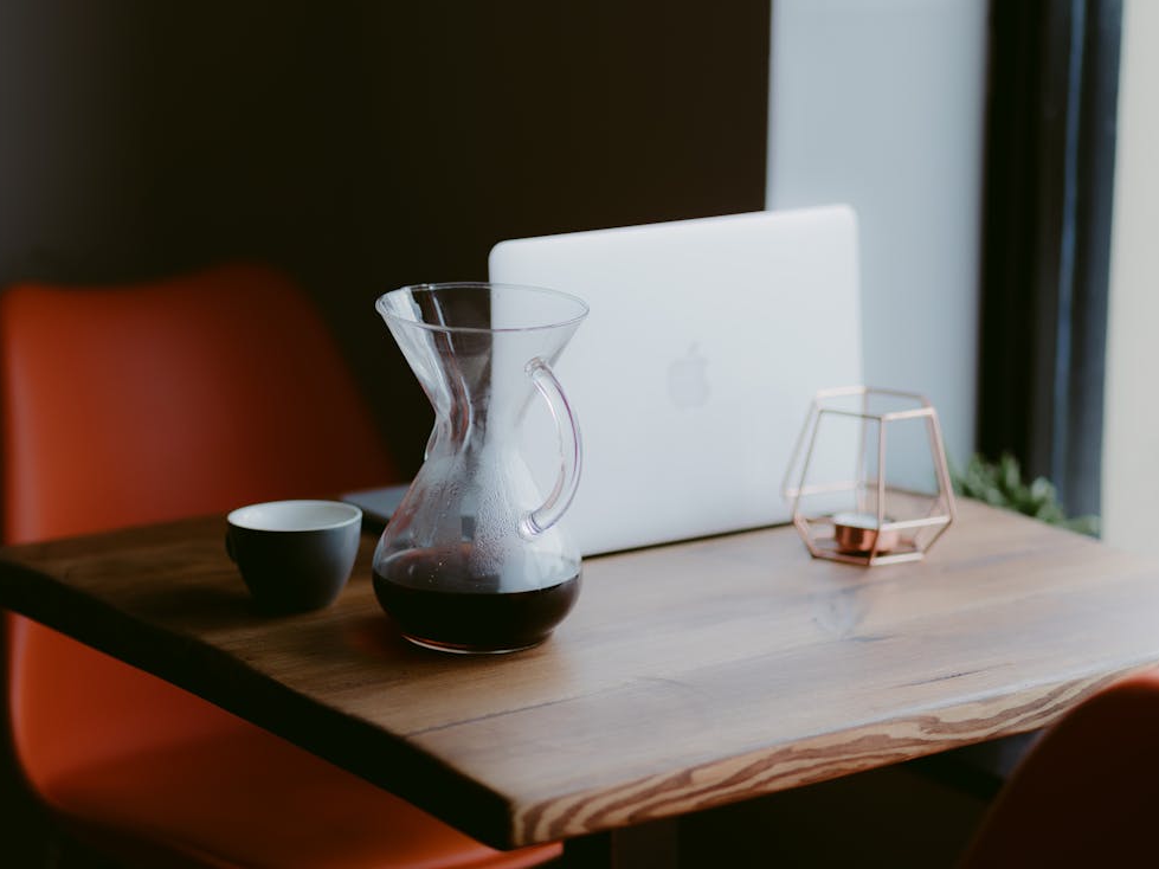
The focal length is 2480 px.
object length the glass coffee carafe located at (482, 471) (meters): 0.22
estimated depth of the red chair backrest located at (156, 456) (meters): 2.06
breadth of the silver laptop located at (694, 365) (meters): 0.26
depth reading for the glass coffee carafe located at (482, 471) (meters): 1.46
